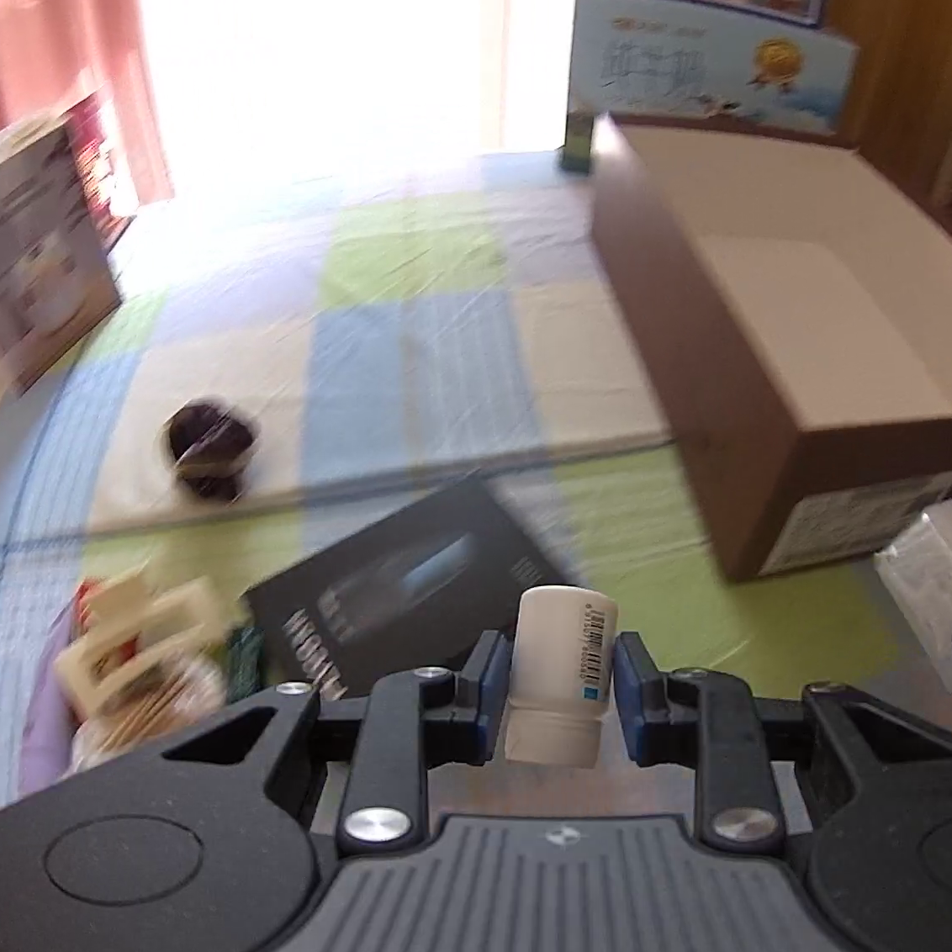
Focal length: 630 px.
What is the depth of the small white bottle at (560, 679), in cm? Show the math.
Actual size: about 4.2 cm
Endpoints: (552, 765), (569, 587)
Size in pixels = sqrt((569 - 552)^2 + (765 - 587)^2) = 179 px
Distance from the camera = focal length * actual size / size in pixels = 630 * 4.2 / 179 = 14.8 cm
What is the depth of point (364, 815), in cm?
6.2
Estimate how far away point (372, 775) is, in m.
0.070
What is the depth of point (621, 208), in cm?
39.4
